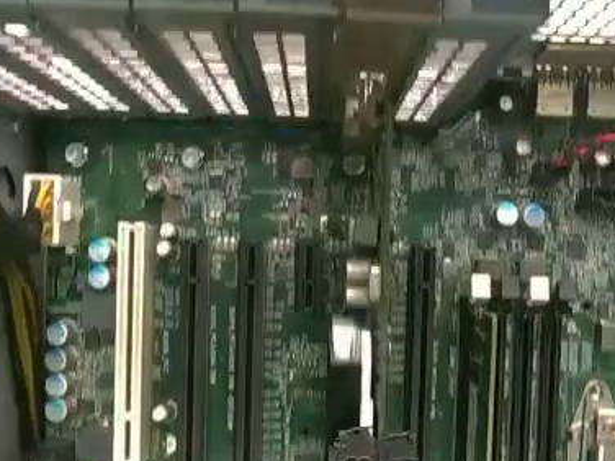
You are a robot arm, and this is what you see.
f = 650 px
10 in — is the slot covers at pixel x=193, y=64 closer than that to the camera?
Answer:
yep
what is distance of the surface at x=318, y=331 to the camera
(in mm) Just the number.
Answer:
233
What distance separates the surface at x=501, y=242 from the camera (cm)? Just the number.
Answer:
23.3
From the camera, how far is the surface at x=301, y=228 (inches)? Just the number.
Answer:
9.3
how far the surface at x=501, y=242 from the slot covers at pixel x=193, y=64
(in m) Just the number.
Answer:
0.128
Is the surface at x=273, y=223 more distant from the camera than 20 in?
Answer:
nope
